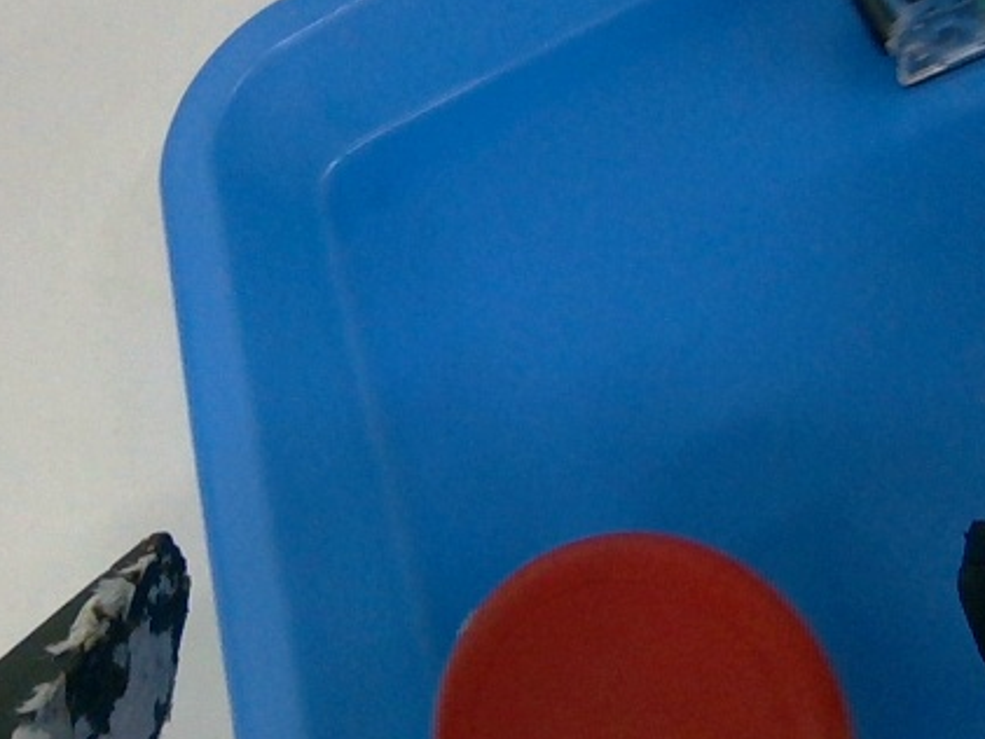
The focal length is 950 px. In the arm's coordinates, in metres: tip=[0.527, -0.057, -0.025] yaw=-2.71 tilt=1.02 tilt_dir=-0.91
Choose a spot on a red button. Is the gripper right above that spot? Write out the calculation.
Red button: pixel (649, 712)
Where the gripper would land: (572, 563)
Offset right in the picture ~ 0.009 m
Offset up in the picture ~ -0.016 m
Picture right, in the arm's axes = (cos(yaw), sin(yaw)) = (cos(-2.71), sin(-2.71)) = (-0.908, -0.418)
Picture up, in the arm's axes = (-sin(yaw), cos(yaw)) = (0.418, -0.908)
Move = offset right * picture right + offset up * picture up = 0.009 * (-0.908, -0.418) + (-0.016) * (0.418, -0.908) = (-0.015, 0.011) m
New position = tip + move = (0.527, -0.057) + (-0.015, 0.011) = (0.512, -0.046) m
Distance to move = sqrt((-0.015)**2 + 0.011**2) = 0.019 m
Lined up (within 0.02 m)? 0.019 < 0.02, so yes
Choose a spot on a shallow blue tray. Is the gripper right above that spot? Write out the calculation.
Shallow blue tray: pixel (207, 351)
Where the gripper would land: (572, 563)
Offset right in the picture ~ -0.075 m
Offset up in the picture ~ 0.052 m
Picture right, in the arm's axes = (cos(yaw), sin(yaw)) = (cos(-2.71), sin(-2.71)) = (-0.908, -0.418)
Picture up, in the arm's axes = (-sin(yaw), cos(yaw)) = (0.418, -0.908)
Move = offset right * picture right + offset up * picture up = -0.075 * (-0.908, -0.418) + 0.052 * (0.418, -0.908) = (0.090, -0.016) m
New position = tip + move = (0.527, -0.057) + (0.090, -0.016) = (0.617, -0.073) m
Distance to move = sqrt(0.090**2 + (-0.016)**2) = 0.091 m
Lined up (within 0.02 m)? 0.091 >= 0.02, so no
